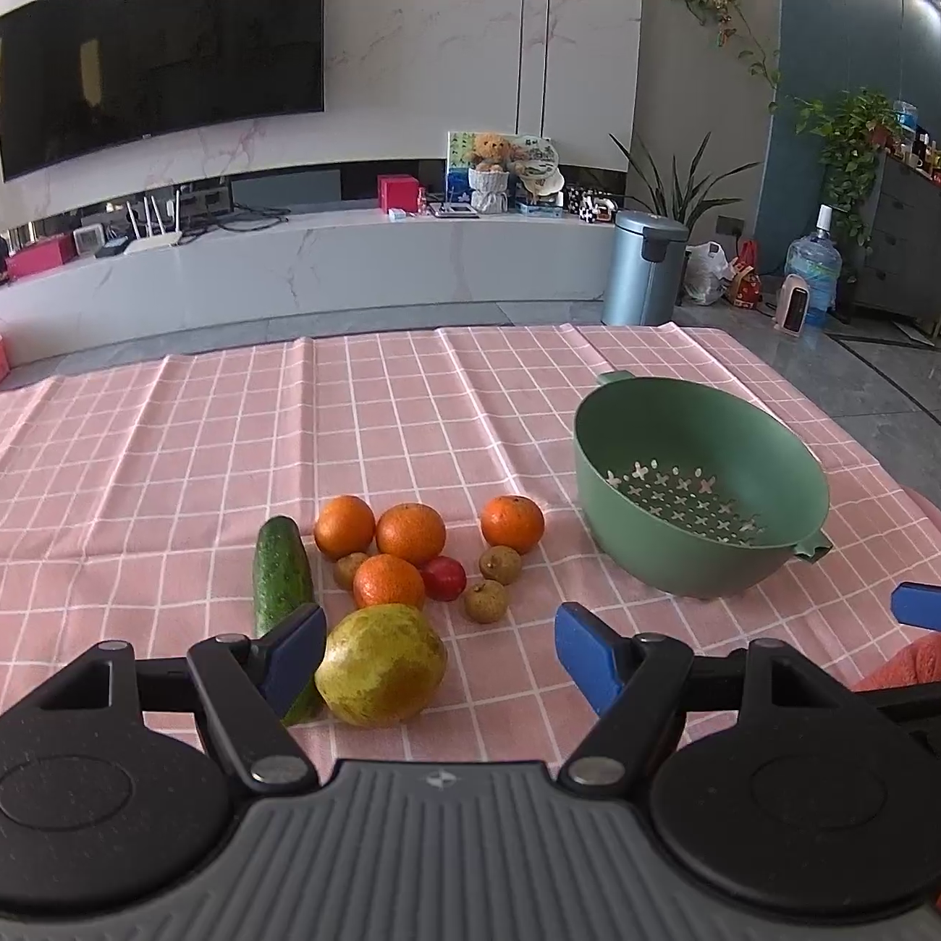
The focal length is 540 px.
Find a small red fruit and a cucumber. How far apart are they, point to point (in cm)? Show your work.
Small red fruit: at (444, 577), depth ≈ 33.0 cm
Cucumber: at (281, 574), depth ≈ 30.7 cm
Difference across the image ≈ 9.7 cm
Depth difference = 33.0 - 30.7 = 2.3 cm
Distance = sqrt(difference across the image^2 + depth difference^2) = sqrt(9.7^2 + 2.3^2) = 10.0 cm
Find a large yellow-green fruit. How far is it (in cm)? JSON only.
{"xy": [382, 664], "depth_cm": 24.0}
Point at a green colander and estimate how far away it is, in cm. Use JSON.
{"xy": [703, 500], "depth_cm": 41.9}
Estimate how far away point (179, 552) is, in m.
0.358
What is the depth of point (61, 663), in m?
0.277
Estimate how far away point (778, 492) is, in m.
0.367
